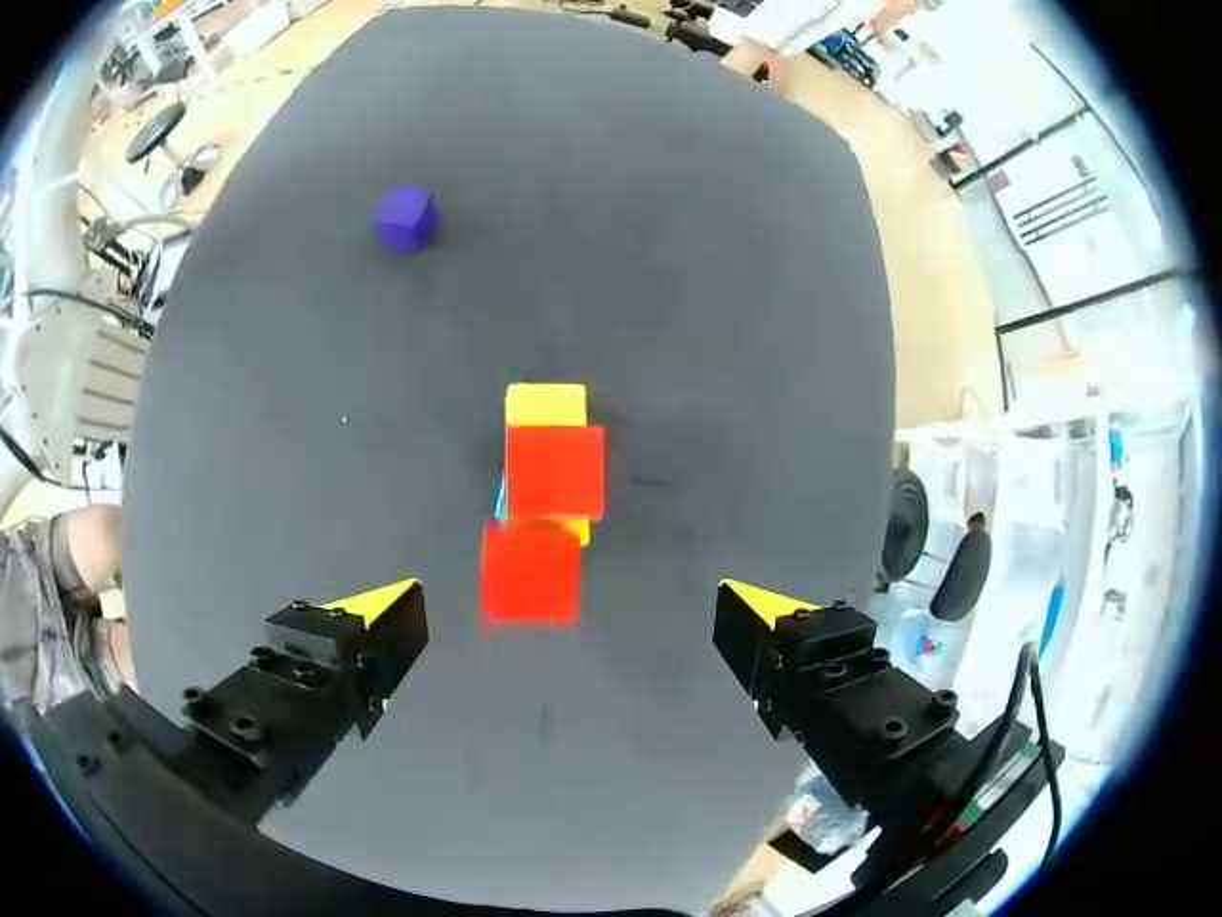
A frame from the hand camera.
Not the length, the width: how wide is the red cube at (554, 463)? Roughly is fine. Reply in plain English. The red cube at (554, 463) is approximately 3 centimetres in width.
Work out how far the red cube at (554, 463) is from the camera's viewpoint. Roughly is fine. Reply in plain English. The red cube at (554, 463) has a depth from the camera of 12 centimetres.
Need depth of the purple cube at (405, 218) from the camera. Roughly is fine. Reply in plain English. From the look of it, the purple cube at (405, 218) is 20 centimetres from the camera.
